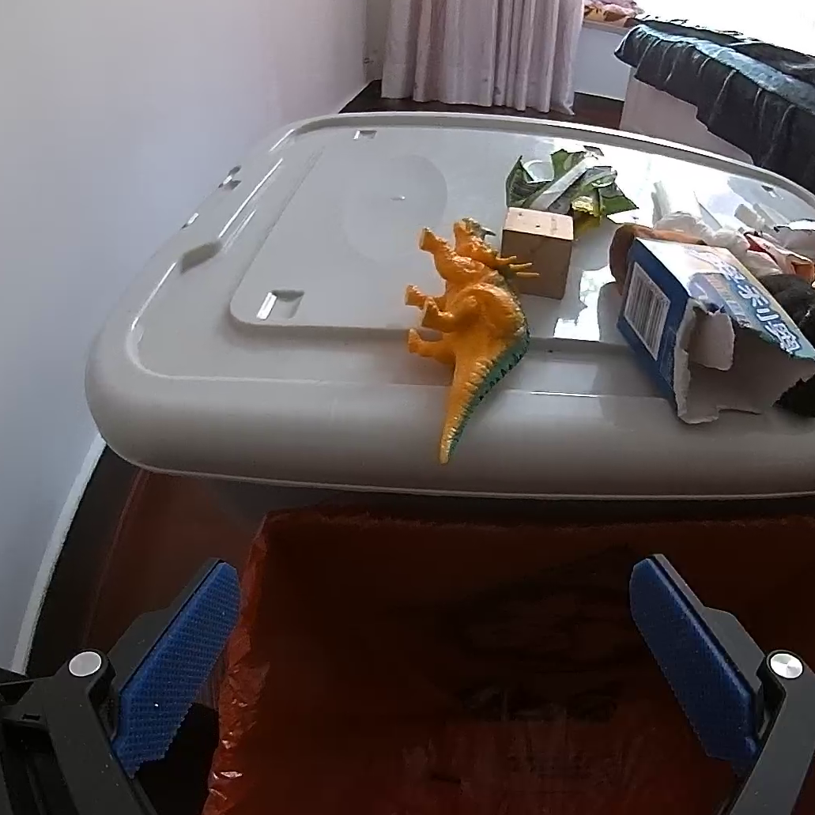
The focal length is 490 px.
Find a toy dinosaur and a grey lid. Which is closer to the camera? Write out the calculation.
Toy dinosaur: at (475, 304), depth ≈ 17.8 cm
Grey lid: at (275, 249), depth ≈ 26.8 cm
Compare the depths: 17.8 < 26.8
Answer: toy dinosaur
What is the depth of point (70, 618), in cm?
41.0
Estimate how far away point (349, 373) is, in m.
0.20
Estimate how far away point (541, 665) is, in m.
0.34
